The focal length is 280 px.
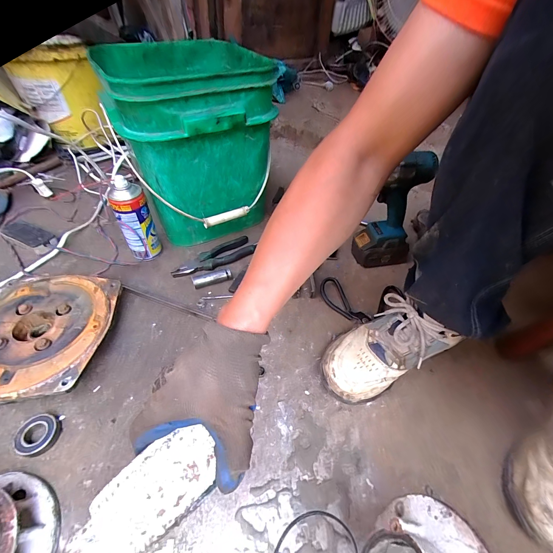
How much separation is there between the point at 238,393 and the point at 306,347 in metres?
0.299

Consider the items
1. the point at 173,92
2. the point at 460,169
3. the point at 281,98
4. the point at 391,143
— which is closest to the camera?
the point at 460,169

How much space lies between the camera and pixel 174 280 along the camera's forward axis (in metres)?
0.605

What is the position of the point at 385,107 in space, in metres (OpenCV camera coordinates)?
(0.093, -0.145, 0.238)

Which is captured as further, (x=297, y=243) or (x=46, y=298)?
(x=46, y=298)

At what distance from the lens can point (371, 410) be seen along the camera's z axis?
43.8 cm

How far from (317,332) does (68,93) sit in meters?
1.124

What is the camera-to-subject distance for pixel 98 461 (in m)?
0.380

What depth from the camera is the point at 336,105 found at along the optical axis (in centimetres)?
122.6

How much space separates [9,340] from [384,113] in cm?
60.7

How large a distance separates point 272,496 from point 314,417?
0.115 metres

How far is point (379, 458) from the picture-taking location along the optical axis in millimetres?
396

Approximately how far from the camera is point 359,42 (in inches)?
60.80

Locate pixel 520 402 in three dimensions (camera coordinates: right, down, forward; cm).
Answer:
(40.2, 20.8, 45.7)

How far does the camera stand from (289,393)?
449 millimetres

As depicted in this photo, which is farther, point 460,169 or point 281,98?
point 281,98

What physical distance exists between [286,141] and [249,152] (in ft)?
1.936

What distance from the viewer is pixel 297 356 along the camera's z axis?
494mm

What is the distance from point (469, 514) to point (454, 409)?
13.4 centimetres

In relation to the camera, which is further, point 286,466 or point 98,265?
point 98,265

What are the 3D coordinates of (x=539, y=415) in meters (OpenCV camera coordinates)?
(0.418, 0.220, 0.442)

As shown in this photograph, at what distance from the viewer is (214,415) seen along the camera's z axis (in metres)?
0.213

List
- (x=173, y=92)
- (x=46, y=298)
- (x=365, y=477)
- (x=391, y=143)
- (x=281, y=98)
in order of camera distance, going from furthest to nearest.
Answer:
(x=281, y=98), (x=46, y=298), (x=173, y=92), (x=365, y=477), (x=391, y=143)
